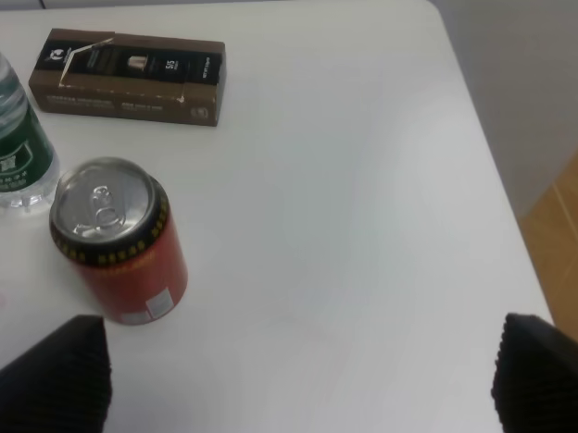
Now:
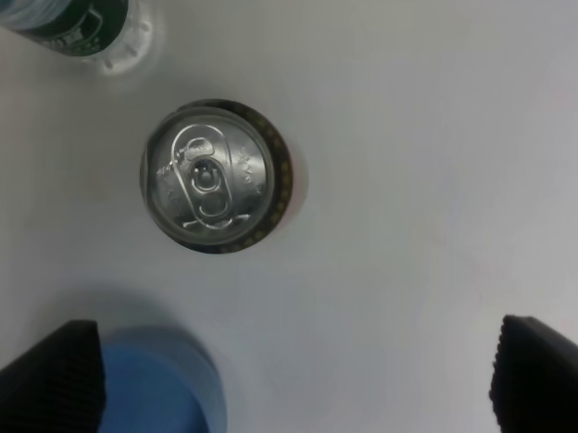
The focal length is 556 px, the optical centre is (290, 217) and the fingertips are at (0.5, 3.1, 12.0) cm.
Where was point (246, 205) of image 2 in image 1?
[131, 217]
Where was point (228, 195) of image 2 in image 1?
[119, 211]
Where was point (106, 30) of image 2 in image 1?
[33, 168]
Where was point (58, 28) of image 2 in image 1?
out of view
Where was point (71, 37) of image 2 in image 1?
[7, 163]
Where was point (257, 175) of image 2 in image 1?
[142, 199]
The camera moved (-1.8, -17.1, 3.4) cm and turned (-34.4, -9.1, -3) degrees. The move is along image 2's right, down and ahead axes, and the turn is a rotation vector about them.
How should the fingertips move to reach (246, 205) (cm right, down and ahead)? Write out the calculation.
In image 1: (131, 217)
Lens distortion: small
Without the rotation = (131, 217) rotated by (34.4, 9.1, 3) degrees = (213, -165)
Parallax in y = -165 − 205 = -370 px
Pixels from centre = -165 − 217 = -382 px
Depth = (focal length × move down − pixels from centre × move ahead) / parallax = (556 × (-17.1) − (-382) × 3.4) / (-370) = (-9507.6 − (-1298.8)) / (-370) = -8208.8 / (-370) = 22.2 cm
Right of the camera = (x − centre x) × depth / focal length = (246 − 290) × 22.2 / 556 = -1.8 cm
Down from the camera = (y − centre y) × depth / focal length = (205 − 217) × 22.2 / 556 = -0.5 cm
From the fingertips = (right, down, depth) − fingertips = (-1.8, -0.5, 22.2) − (0.5, 3.1, 12.0) = (-2.3, -3.6, 10.2) cm
Is that point where the fingertips would close? no
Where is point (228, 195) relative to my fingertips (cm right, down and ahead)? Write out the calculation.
In image 1: (119, 211)
Lens distortion: small
Without the rotation = (119, 211) rotated by (34.4, 9.1, 3) degrees = (199, -174)
Parallax in y = -174 − 195 = -369 px
Pixels from centre = -174 − 217 = -391 px
Depth = (focal length × move down − pixels from centre × move ahead) / parallax = (556 × (-17.1) − (-391) × 3.4) / (-369) = (-9507.6 − (-1329.4)) / (-369) = -8178.2 / (-369) = 22.2 cm
Right of the camera = (x − centre x) × depth / focal length = (228 − 290) × 22.2 / 556 = -2.5 cm
Down from the camera = (y − centre y) × depth / focal length = (195 − 217) × 22.2 / 556 = -0.9 cm
From the fingertips = (right, down, depth) − fingertips = (-2.5, -0.9, 22.2) − (0.5, 3.1, 12.0) = (-3.0, -4.0, 10.2) cm
Is that point where the fingertips would close? no
